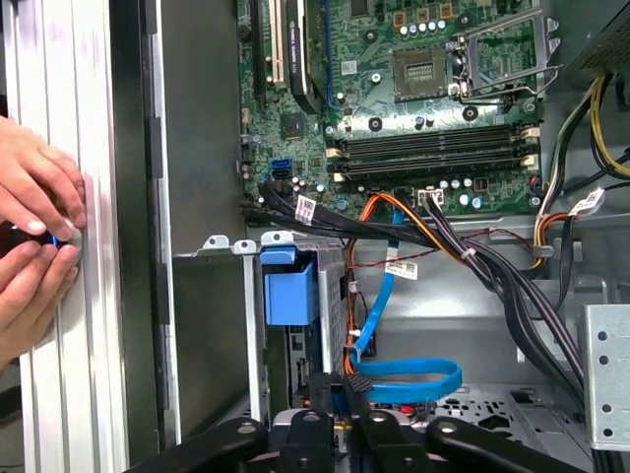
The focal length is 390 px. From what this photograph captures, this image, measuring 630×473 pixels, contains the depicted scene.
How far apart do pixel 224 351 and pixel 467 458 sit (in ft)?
0.76

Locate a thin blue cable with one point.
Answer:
(406, 392)

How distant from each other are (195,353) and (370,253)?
0.17 m

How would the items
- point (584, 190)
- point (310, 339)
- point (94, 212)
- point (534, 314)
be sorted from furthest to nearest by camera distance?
point (94, 212), point (584, 190), point (534, 314), point (310, 339)

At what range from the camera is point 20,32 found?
44.1 centimetres

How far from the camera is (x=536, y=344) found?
20.4 cm

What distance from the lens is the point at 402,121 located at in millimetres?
323

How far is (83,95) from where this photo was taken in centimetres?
42.1

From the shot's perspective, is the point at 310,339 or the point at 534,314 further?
the point at 534,314

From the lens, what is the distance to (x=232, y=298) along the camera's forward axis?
328mm

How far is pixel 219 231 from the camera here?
11.71 inches

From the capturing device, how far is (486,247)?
26.2cm

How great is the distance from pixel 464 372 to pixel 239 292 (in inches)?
8.04

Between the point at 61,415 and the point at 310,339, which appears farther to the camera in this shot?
the point at 61,415

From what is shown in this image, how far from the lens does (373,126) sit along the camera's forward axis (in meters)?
0.33

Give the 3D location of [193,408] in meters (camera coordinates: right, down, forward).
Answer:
(-0.074, 0.104, 0.242)

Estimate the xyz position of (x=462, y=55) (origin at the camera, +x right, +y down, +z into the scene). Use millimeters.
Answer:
(119, -147, 308)

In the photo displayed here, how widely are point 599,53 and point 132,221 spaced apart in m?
0.30
